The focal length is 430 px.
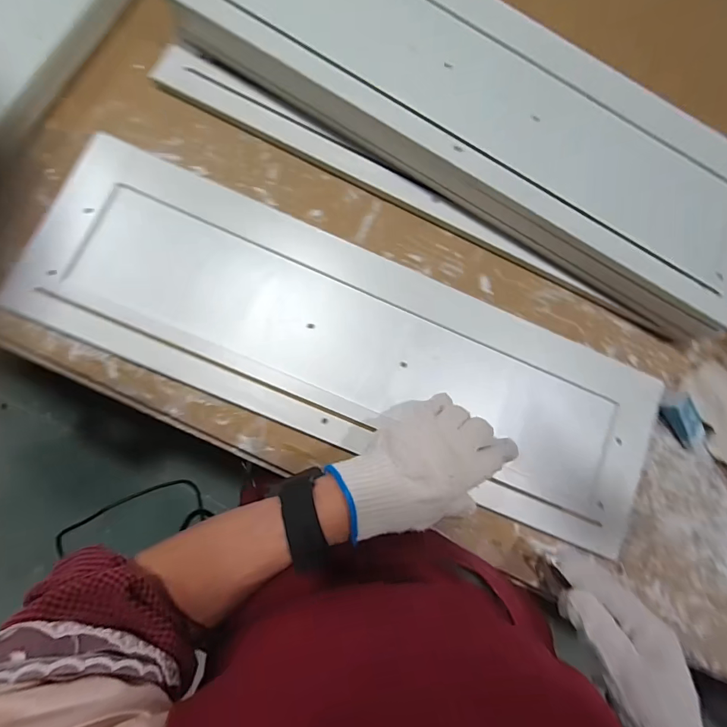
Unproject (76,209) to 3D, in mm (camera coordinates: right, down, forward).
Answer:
(-254, -137, 375)

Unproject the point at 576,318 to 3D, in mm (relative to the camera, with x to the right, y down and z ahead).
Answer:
(221, -47, 441)

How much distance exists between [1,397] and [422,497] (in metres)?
1.265

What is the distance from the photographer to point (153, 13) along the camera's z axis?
0.398 m

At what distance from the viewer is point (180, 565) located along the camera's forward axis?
267 mm

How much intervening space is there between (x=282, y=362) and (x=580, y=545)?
12.83 inches

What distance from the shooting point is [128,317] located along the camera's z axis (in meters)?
0.371

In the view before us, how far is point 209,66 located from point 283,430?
36.2 cm

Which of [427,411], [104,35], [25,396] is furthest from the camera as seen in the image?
[25,396]

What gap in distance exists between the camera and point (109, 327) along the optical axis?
14.57 inches

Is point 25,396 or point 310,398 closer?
point 310,398

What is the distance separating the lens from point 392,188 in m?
0.423

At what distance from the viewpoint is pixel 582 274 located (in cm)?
41.5

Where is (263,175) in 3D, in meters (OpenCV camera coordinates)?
(-0.100, -0.187, 0.418)

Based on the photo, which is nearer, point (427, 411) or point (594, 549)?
point (427, 411)

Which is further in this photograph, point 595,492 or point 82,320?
point 595,492

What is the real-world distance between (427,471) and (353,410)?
0.100m

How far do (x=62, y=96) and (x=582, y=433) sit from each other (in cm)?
58.8

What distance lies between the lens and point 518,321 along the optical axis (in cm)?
41.4

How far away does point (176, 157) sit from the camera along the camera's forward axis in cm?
40.5

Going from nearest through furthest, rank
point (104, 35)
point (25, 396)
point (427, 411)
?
point (427, 411)
point (104, 35)
point (25, 396)

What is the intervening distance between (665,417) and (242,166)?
19.14 inches

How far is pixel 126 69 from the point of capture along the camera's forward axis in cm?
40.6
